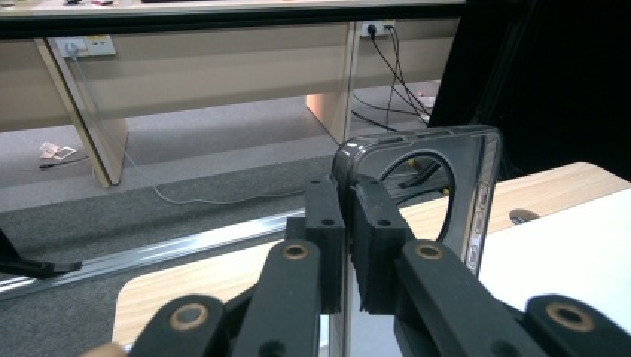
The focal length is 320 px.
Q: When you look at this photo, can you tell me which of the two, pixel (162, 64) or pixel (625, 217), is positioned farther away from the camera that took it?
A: pixel (162, 64)
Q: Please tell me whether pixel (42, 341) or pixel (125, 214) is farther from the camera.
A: pixel (125, 214)
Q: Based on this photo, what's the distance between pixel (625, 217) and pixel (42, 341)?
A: 1.39 m
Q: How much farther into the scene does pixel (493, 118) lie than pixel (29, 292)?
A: 0.30 m
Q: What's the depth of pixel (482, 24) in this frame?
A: 1.22 m
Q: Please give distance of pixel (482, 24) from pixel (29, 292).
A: 1.86 m
